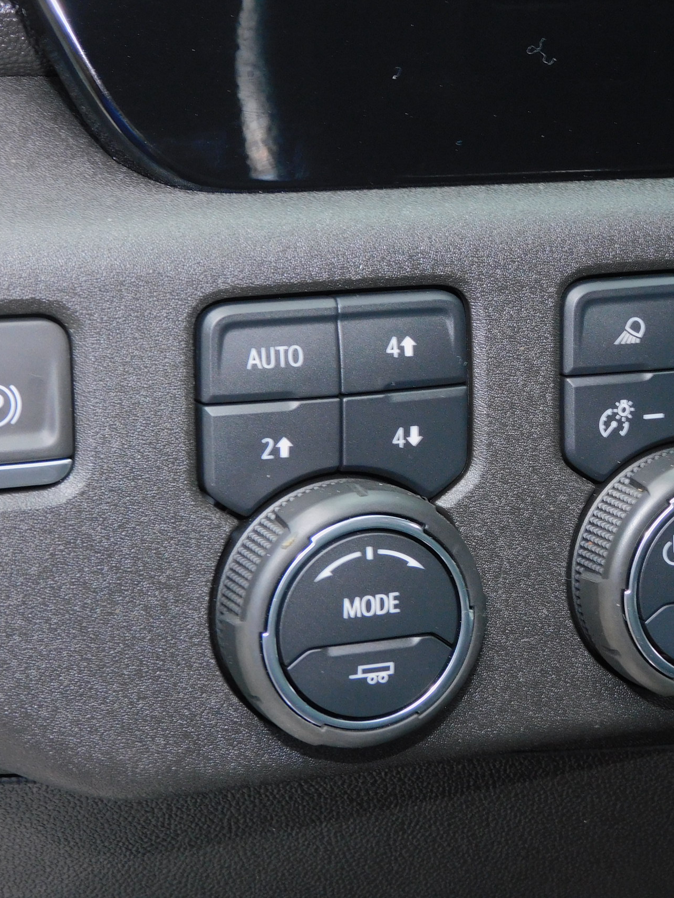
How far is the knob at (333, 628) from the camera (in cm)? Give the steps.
Edges: (213, 612), (483, 612)
Actual size ≈ 4.6 cm
Size in pixels = 483 - 213 = 270 px
Focal length ≈ 2420 px
Depth = focal length × actual size / size in pixels = 2420 × 4.6 / 270 = 41.2 cm
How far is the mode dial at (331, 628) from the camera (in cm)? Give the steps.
Edges: (212, 612), (483, 612)
Actual size ≈ 4.6 cm
Size in pixels = 483 - 212 = 271 px
Depth = focal length × actual size / size in pixels = 2420 × 4.6 / 271 = 41.1 cm
